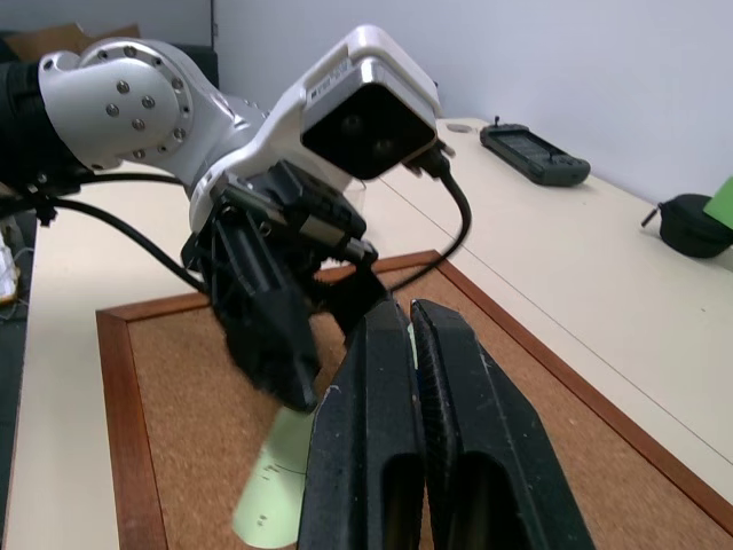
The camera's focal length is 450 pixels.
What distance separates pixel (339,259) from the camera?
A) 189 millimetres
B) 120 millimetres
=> A
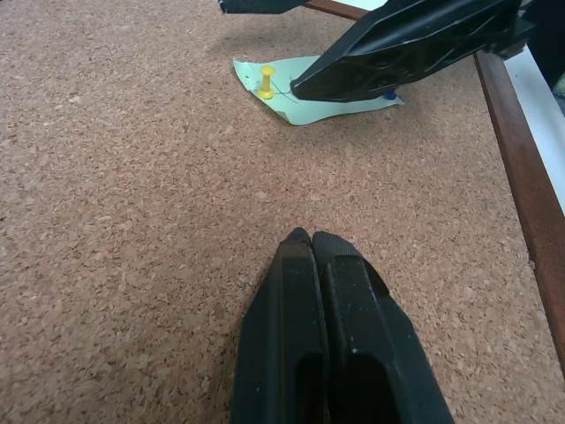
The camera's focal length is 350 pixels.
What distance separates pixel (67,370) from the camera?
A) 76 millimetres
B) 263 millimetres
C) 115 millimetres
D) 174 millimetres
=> A
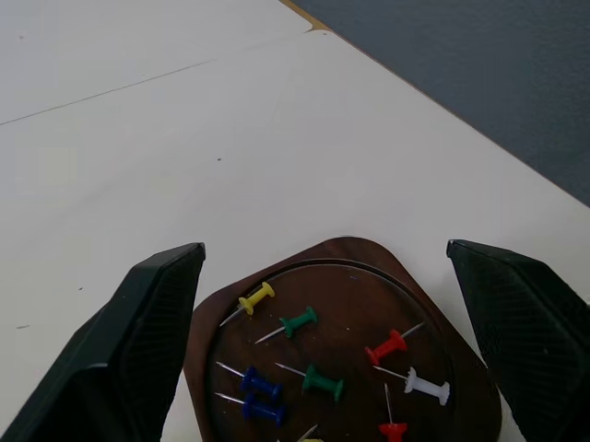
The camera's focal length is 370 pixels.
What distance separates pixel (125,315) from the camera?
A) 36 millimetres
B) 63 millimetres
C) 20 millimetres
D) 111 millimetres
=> B
